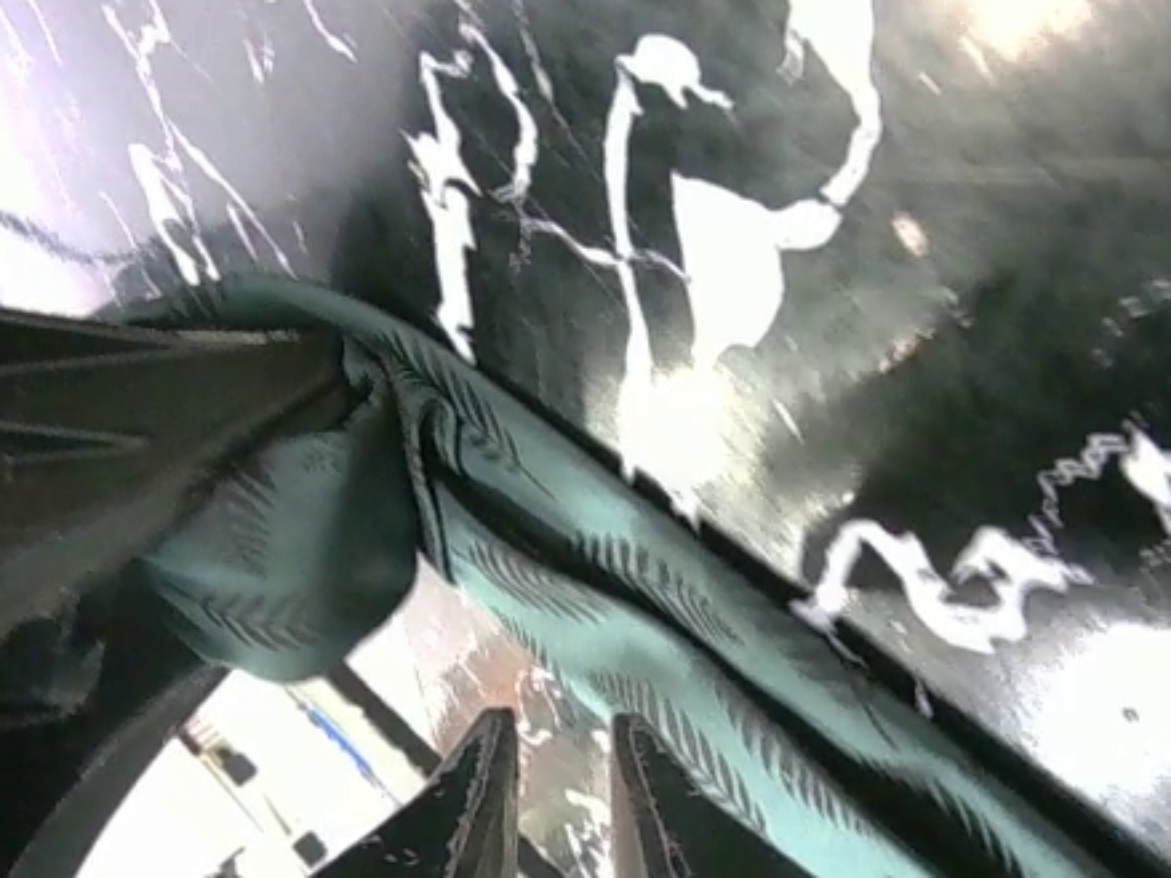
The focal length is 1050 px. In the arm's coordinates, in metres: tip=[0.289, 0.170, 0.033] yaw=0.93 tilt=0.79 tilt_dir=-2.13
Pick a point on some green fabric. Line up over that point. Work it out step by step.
Green fabric: pixel (596, 577)
Going straight down, the gripper lands at: (661, 644)
Gap right in the image ≈ -0.016 m
Gap up in the image ≈ 0.000 m
Image right, in the arm's axes = (cos(yaw), sin(yaw)) = (cos(0.93), sin(0.93)) = (0.598, 0.802)
Image up, in the arm's axes = (-sin(yaw), cos(yaw)) = (-0.802, 0.598)
Move = gap right · image right + gap up · image up = -0.016 · (0.598, 0.802) + 0.000 · (-0.802, 0.598) = (-0.010, -0.013) m
New position = tip + move = (0.289, 0.170) + (-0.010, -0.013) = (0.279, 0.157) m
Length of the move = √((-0.010)² + (-0.013)²) = 0.016 m
Lined up to begin with (within 0.02 m)? 0.016 < 0.02, so yes
